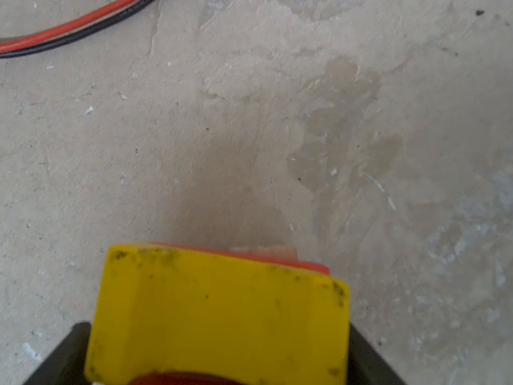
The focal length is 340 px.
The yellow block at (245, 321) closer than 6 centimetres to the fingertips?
yes
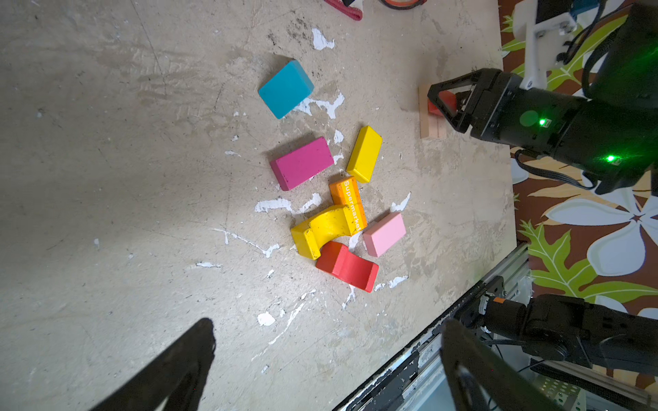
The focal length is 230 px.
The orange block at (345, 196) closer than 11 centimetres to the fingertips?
no
